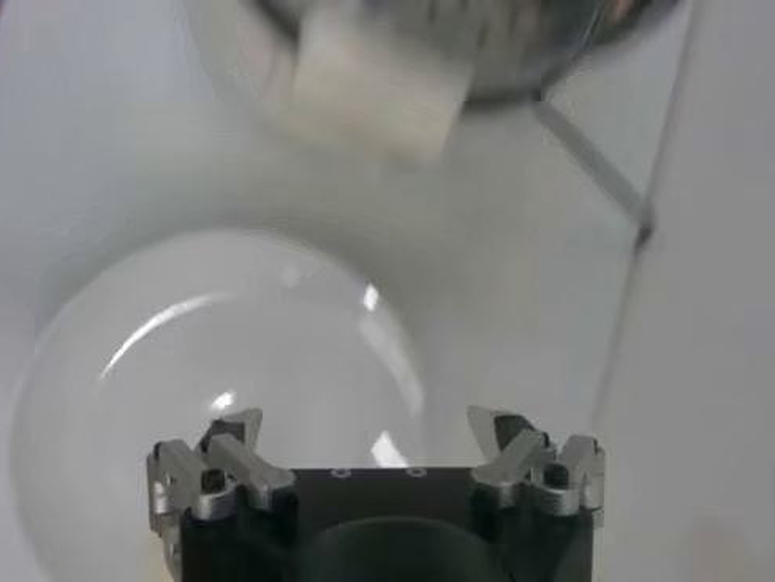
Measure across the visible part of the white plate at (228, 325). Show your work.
True span ≈ 30.0 cm
Edges: (13, 476), (390, 307)
Span in the image = √((390 - 13)² + (476 - 307)²) = 413 px
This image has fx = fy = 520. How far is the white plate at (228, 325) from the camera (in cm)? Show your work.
Depth = focal length × true span / span in the image = 520 × 30.0 / 413 = 37.8 cm
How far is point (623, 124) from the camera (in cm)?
51.0
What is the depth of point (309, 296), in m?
0.415
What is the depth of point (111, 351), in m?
0.378
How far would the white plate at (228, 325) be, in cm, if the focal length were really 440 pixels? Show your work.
Depth = focal length × true span / span in the image = 440 × 30.0 / 413 = 32.0 cm
